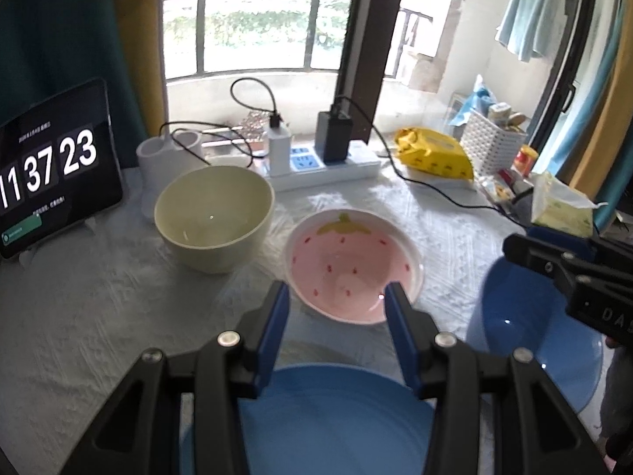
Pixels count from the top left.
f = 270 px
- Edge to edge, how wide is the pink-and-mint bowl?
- 12 centimeters
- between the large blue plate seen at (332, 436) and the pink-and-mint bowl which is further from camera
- the pink-and-mint bowl
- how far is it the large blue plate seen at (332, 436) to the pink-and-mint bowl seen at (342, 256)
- 18 centimeters
